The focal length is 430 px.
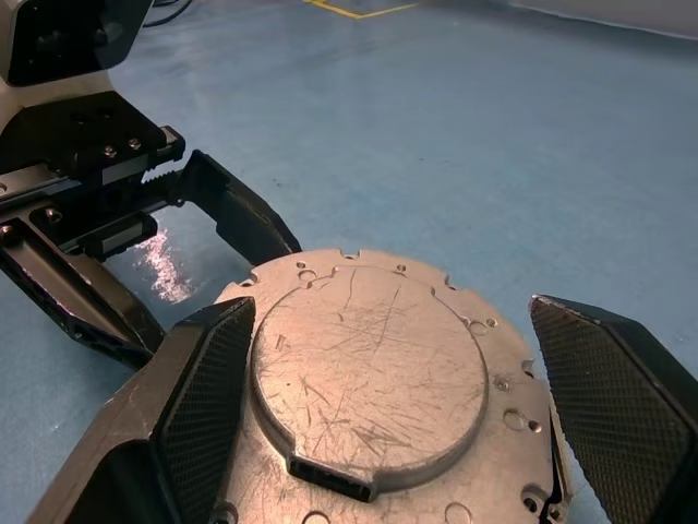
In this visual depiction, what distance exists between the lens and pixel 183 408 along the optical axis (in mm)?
66

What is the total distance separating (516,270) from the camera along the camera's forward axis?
199 mm

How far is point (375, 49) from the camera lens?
0.481 m

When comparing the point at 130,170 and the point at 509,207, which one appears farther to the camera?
the point at 509,207

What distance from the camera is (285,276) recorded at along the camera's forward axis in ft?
0.389

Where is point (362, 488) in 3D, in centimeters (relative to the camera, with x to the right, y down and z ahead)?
(0.3, 4.0, 7.6)

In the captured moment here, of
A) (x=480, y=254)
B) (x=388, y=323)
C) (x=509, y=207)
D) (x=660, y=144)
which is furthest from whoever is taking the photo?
(x=660, y=144)

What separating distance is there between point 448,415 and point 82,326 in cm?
10.0

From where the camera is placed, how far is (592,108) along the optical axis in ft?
1.063

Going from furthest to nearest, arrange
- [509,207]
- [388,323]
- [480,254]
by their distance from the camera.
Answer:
[509,207] → [480,254] → [388,323]

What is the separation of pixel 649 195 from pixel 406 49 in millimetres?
325

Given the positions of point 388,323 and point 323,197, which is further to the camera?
point 323,197

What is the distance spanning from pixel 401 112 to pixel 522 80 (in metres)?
0.125

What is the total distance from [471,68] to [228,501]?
17.01 inches

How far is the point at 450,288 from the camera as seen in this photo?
0.123 meters

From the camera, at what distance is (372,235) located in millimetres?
226

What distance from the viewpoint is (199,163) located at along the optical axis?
179 mm

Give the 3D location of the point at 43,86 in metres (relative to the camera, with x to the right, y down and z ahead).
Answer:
(-0.099, -0.057, 0.139)

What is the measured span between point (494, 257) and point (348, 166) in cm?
12.1

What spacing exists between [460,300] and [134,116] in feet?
0.442

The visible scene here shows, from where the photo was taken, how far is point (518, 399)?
0.094 m

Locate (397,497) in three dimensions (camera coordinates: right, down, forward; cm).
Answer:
(1.0, 4.3, 7.8)

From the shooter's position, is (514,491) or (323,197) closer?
(514,491)
